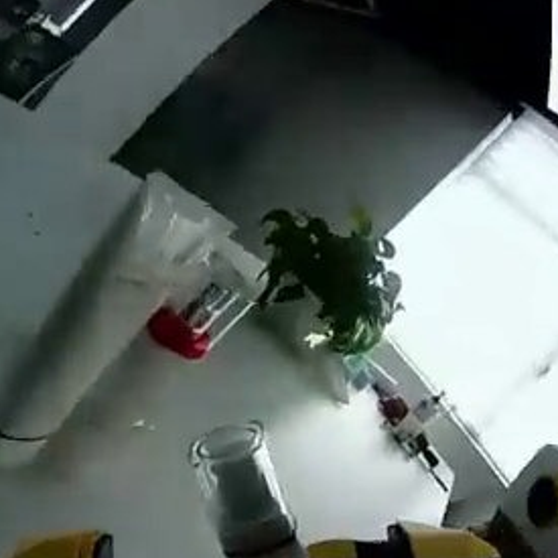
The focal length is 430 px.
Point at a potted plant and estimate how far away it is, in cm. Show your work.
Pixel: (331, 268)
Endpoints: (326, 347), (332, 231)
Size in pixels = √((332 - 326)² + (347 - 231)²) = 116 px
True size ≈ 26.9 cm
Depth = focal length · true size / size in pixels = 430 · 26.9 / 116 = 99.7 cm
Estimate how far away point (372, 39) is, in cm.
269.4
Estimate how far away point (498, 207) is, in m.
2.189
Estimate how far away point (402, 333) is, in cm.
236.8
